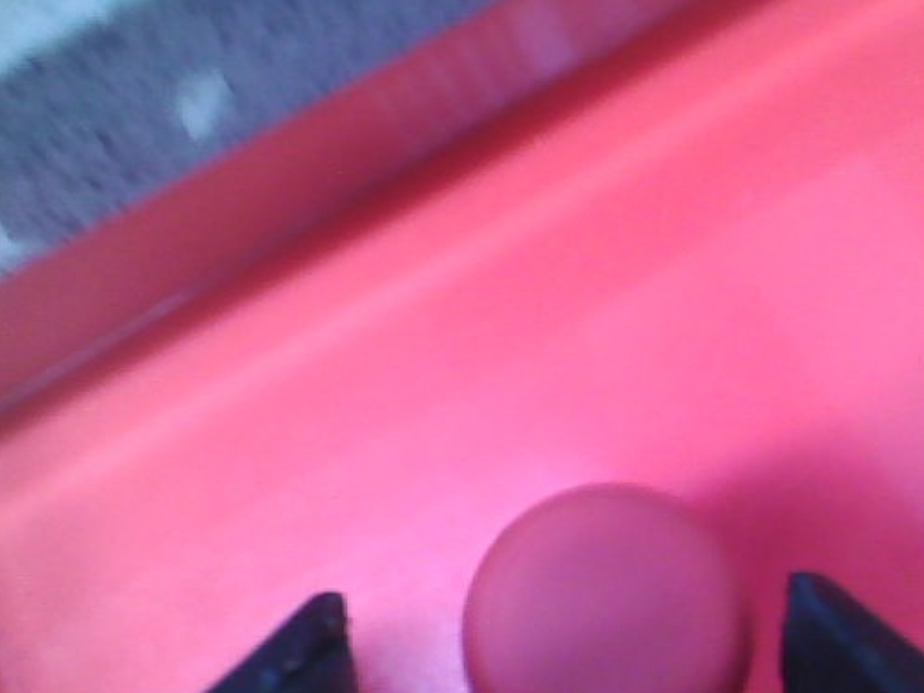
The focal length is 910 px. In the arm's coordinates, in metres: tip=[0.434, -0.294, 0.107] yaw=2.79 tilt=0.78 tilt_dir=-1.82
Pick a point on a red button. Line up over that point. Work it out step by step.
Red button: at (607, 631)
Spot straight below the gripper: (584, 657)
Offset right in the picture ≈ 0.003 m
Offset up in the picture ≈ 0.002 m
Picture right, in the arm's axes = (cos(yaw), sin(yaw)) = (cos(2.79), sin(2.79)) = (-0.939, 0.344)
Picture up, in the arm's axes = (-sin(yaw), cos(yaw)) = (-0.344, -0.939)
Move = offset right * picture right + offset up * picture up = 0.003 * (-0.939, 0.344) + 0.002 * (-0.344, -0.939) = (-0.004, -0.001) m
Goal = tip + move = (0.434, -0.294) + (-0.004, -0.001) = (0.430, -0.295) m
Distance to move = sqrt((-0.004)^2 + (-0.001)^2) = 0.004 m
Already lined up (within 0.02 m)? 0.004 < 0.02, so yes
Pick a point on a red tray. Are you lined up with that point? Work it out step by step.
Red tray: at (749, 296)
Spot straight below the gripper: (584, 657)
Offset right in the picture ≈ 0.034 m
Offset up in the picture ≈ 0.091 m
Picture right, in the arm's axes = (cos(yaw), sin(yaw)) = (cos(2.79), sin(2.79)) = (-0.939, 0.344)
Picture up, in the arm's axes = (-sin(yaw), cos(yaw)) = (-0.344, -0.939)
Move = offset right * picture right + offset up * picture up = 0.034 * (-0.939, 0.344) + 0.091 * (-0.344, -0.939) = (-0.063, -0.074) m
Goal = tip + move = (0.434, -0.294) + (-0.063, -0.074) = (0.371, -0.368) m
Distance to move = sqrt((-0.063)^2 + (-0.074)^2) = 0.097 m
Lined up (within 0.02 m)? 0.097 >= 0.02, so no
